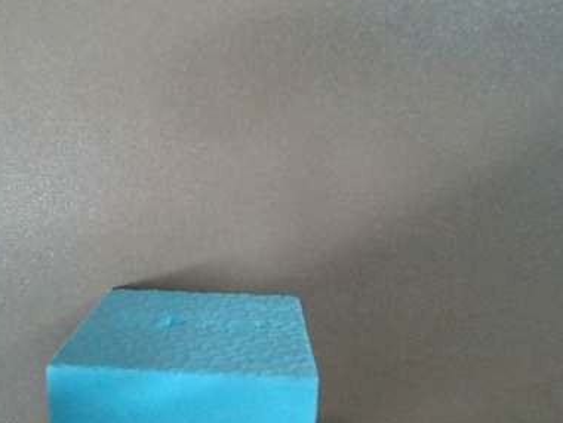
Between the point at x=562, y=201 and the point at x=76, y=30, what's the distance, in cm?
~15.1 centimeters
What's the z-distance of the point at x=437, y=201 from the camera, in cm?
~17.7 centimeters
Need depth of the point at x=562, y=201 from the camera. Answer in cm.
~17.9 centimeters
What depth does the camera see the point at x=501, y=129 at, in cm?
~17.4 centimeters
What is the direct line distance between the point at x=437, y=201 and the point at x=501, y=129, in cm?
~2.7 centimeters
